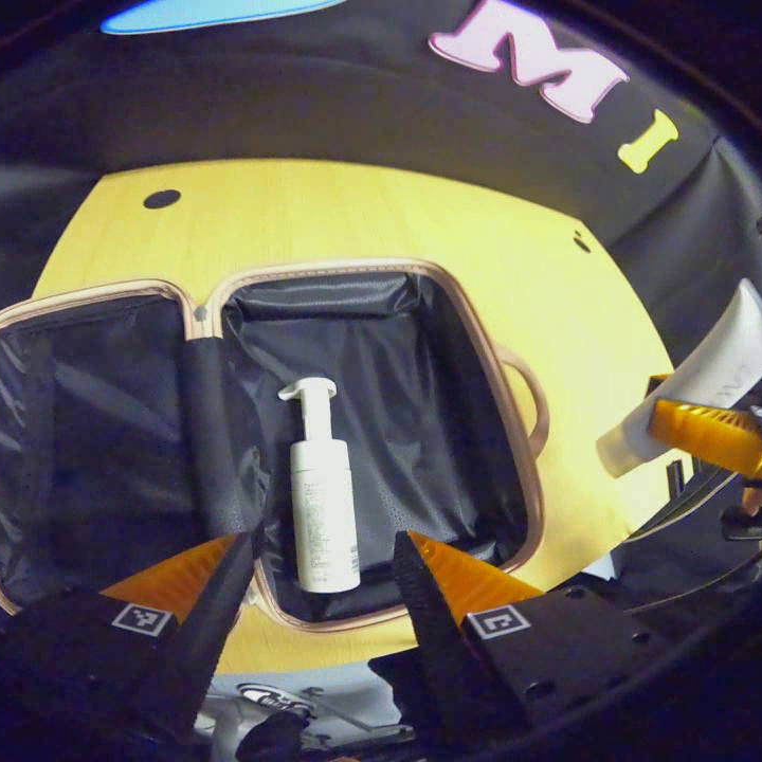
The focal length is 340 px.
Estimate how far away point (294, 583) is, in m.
0.223
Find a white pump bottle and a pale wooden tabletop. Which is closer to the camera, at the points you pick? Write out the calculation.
White pump bottle: pixel (324, 497), depth: about 23.6 cm
Pale wooden tabletop: pixel (327, 217), depth: about 41.6 cm
Depths: 23.6 < 41.6
Answer: white pump bottle
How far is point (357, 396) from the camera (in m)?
0.308
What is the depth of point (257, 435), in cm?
26.9
